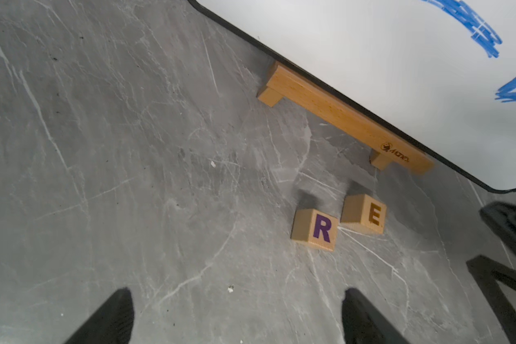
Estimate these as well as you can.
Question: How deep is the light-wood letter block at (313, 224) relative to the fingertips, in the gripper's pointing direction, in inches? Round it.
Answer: 5 inches

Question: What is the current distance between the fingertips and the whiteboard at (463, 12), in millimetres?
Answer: 246 millimetres

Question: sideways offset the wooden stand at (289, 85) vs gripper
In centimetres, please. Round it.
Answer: right by 4 centimetres

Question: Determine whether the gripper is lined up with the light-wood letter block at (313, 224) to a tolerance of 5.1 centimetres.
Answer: no

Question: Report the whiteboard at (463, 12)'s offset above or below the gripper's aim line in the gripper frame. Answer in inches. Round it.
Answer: up by 3 inches

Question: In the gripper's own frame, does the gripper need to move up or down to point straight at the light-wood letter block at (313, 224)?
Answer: down

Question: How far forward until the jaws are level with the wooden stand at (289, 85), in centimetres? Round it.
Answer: 18 centimetres

